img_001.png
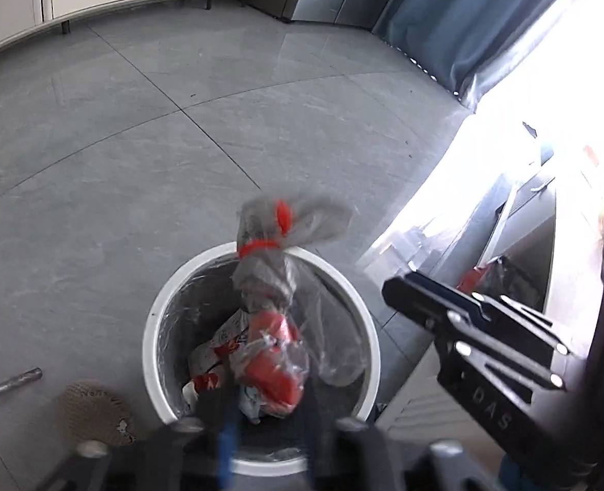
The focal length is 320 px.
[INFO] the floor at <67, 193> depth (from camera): 56.3 centimetres
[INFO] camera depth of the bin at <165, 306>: 27.7 centimetres
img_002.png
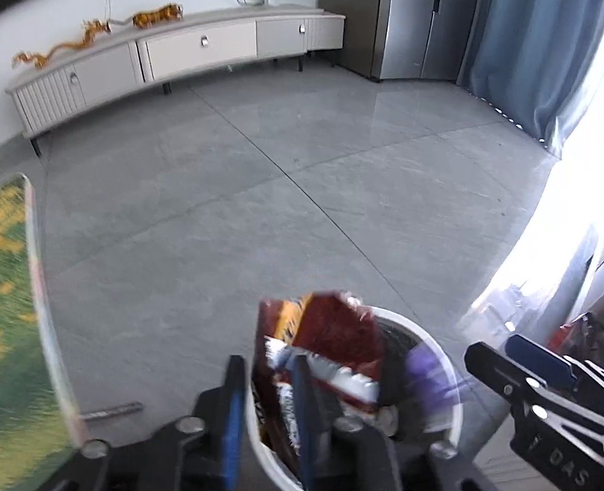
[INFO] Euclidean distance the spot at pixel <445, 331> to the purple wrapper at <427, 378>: 35.5 centimetres
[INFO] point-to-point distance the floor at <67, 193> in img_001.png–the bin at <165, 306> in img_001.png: 52.0 centimetres
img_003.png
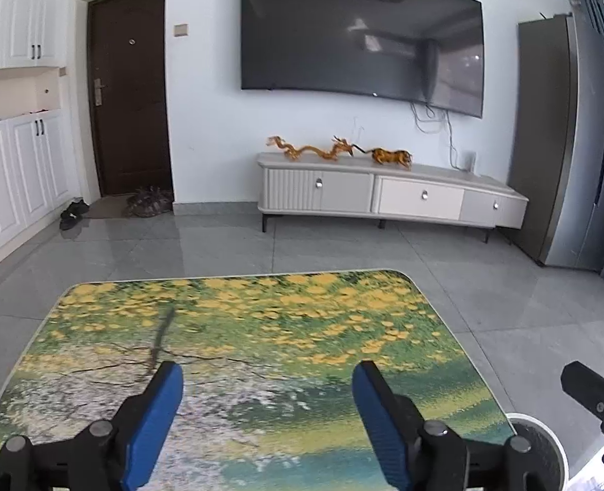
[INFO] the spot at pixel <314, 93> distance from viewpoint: 173.3 centimetres
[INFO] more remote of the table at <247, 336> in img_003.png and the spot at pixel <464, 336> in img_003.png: The spot at pixel <464, 336> in img_003.png
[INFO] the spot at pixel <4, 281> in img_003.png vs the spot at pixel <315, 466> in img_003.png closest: The spot at pixel <315, 466> in img_003.png
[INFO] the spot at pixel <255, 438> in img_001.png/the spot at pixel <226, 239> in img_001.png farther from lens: The spot at pixel <226, 239> in img_001.png
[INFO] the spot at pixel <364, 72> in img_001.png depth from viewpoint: 139.7 centimetres
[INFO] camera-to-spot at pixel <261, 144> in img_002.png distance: 109.5 centimetres
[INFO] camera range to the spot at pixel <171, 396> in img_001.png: 26.3 centimetres
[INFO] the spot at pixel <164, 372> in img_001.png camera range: 26.6 centimetres
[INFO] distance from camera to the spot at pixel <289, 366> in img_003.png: 33.0 centimetres
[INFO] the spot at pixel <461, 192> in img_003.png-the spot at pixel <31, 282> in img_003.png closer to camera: The spot at pixel <31, 282> in img_003.png
